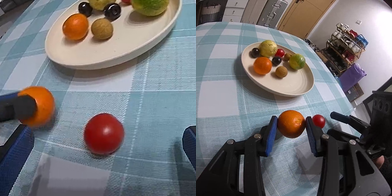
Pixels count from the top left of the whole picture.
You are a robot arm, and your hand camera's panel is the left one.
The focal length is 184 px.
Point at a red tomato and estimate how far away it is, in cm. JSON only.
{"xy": [103, 133], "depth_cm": 12.8}
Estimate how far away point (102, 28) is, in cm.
21.9
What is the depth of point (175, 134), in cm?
13.0
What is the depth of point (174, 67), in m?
0.171
